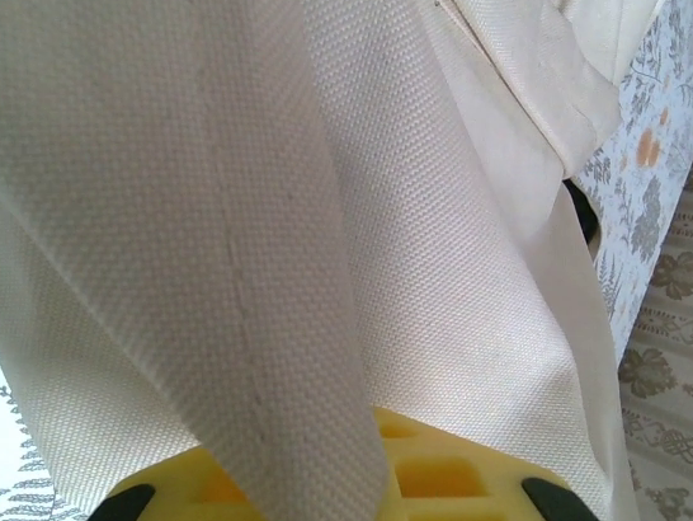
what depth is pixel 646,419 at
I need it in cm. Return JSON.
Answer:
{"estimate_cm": 66.5}
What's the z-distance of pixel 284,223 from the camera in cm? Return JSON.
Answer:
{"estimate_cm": 6.6}
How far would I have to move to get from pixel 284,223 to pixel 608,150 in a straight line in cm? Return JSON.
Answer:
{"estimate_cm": 44.6}
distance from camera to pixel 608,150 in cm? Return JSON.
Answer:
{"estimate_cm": 43.3}
